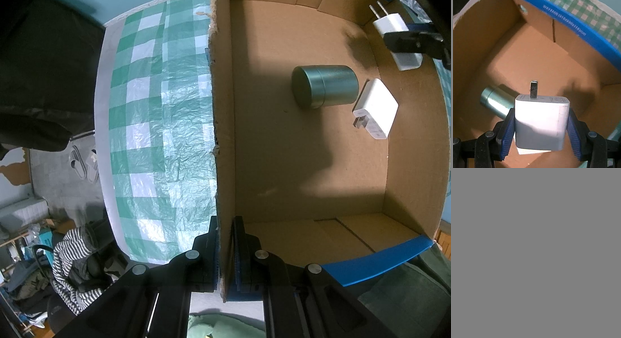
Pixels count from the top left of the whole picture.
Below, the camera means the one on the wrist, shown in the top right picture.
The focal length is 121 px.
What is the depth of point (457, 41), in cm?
14.7
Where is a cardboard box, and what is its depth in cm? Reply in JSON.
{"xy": [585, 36], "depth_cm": 12.4}
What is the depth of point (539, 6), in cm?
13.2
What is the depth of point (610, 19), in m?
0.528
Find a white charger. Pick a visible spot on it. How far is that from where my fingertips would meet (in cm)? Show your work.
Where the fingertips would meet: at (542, 114), depth ≈ 12.9 cm
White charger: at (541, 120), depth ≈ 9.9 cm
Forward = object depth - fingertip depth = 9.9 - 12.9 = -3.0 cm
Right of the fingertips ≈ -0.1 cm
Down from the fingertips ≈ -0.2 cm
Distance = sqrt(forward^2 + right^2 + down^2) = sqrt((-3.0)^2 + (-0.1)^2 + (-0.2)^2) = 3.0 cm
